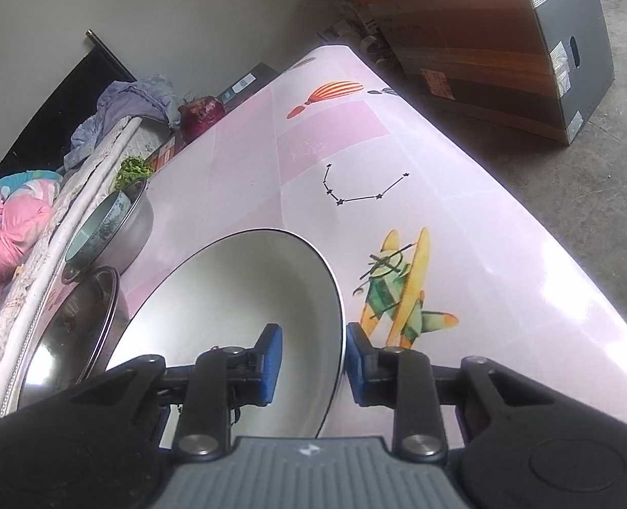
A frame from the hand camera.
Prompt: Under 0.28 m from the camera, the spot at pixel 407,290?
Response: Yes

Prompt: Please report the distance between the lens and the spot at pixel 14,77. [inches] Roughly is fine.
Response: 58 in or so.

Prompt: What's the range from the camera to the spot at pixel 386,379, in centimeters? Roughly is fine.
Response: About 10 cm from the camera.

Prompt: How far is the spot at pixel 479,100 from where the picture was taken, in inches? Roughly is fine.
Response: About 35 in.

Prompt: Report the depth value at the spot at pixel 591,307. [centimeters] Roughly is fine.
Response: About 13 cm from the camera.

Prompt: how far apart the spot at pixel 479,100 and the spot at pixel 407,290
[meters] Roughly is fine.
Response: About 0.91 m, straight-line.

